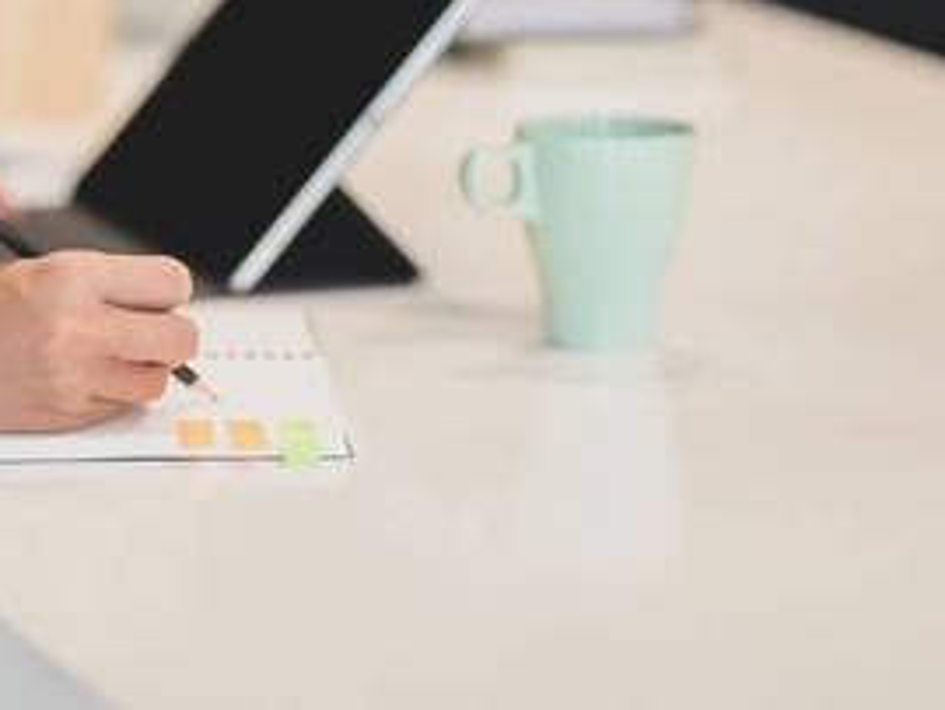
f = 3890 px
Which is nearer to us in this shot, the notebook or the laptop at (274,106)?
Answer: The notebook
What is the distance between the camera and the mint green mug at (593,218)? (Unit: metres)
Answer: 1.66 m
How wide does the mint green mug at (593,218) measure? (Unit: metres)
Answer: 0.09 m
